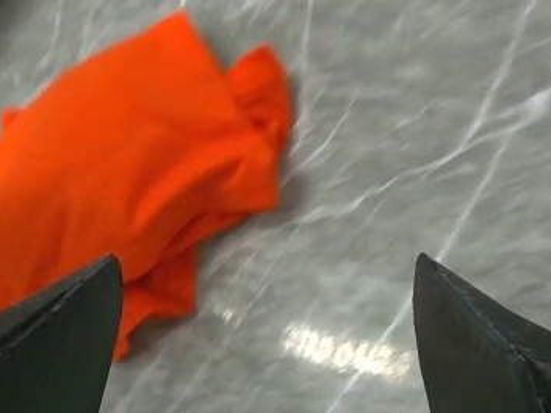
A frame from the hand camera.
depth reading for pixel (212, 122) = 14.6 inches
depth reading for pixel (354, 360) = 12.8 inches
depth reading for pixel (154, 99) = 14.8 inches
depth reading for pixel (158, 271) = 14.5 inches
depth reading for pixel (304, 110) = 15.7 inches
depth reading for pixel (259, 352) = 13.6 inches
